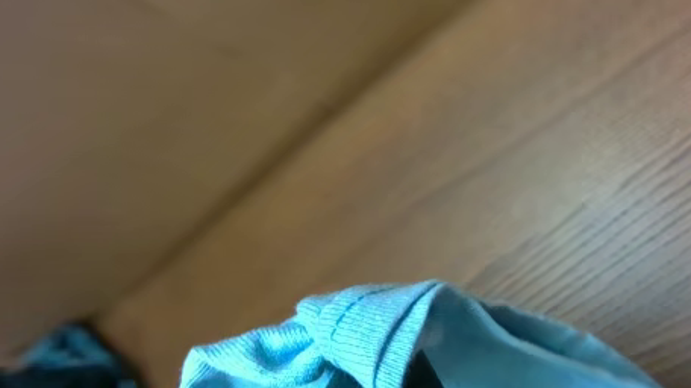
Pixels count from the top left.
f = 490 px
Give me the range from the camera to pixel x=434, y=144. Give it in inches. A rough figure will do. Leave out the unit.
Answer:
21
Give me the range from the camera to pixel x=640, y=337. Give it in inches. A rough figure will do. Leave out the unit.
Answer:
15
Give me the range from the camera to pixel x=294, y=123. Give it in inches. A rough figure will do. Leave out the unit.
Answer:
23
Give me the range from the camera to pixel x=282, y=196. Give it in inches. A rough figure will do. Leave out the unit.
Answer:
25
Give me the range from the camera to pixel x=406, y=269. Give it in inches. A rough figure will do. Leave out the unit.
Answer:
20
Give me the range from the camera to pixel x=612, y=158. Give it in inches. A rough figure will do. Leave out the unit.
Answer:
17
